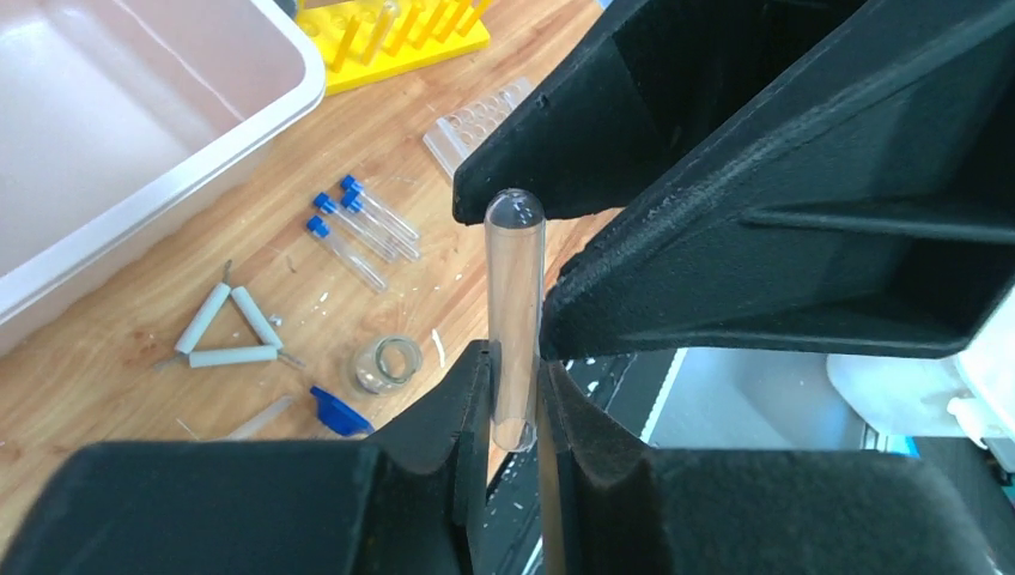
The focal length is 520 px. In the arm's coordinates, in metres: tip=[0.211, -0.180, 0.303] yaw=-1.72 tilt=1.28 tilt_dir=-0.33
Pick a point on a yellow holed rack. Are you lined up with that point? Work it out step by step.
Yellow holed rack: at (378, 41)
Spot straight below the gripper: (514, 357)
Offset right in the image ≈ -0.009 m
Offset up in the image ≈ 0.327 m
Image right, in the arm's axes = (cos(yaw), sin(yaw)) = (cos(-1.72), sin(-1.72)) = (-0.149, -0.989)
Image up, in the arm's axes = (-sin(yaw), cos(yaw)) = (0.989, -0.149)
Move = offset right × image right + offset up × image up = -0.009 × (-0.149, -0.989) + 0.327 × (0.989, -0.149) = (0.325, -0.040) m
Goal = tip + move = (0.211, -0.180) + (0.325, -0.040) = (0.536, -0.220) m
Length of the move = √(0.325² + (-0.040)²) = 0.327 m
Lined up (within 0.02 m)? 0.327 ≥ 0.02, so no
